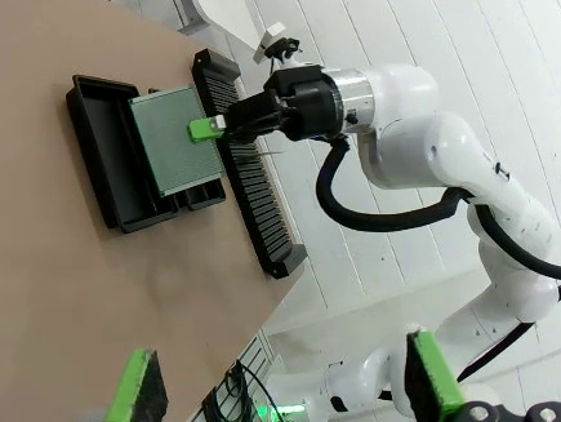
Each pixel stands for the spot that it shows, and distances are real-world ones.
the spot at pixel <477, 261>–the spot at pixel <316, 214> distance:
759 millimeters
estimated 3D distance, the spot at pixel <452, 276> to the spot at pixel <257, 287>:
1349 millimeters
the spot at pixel <262, 289> to the spot at pixel <130, 387> straight line:
753 millimeters
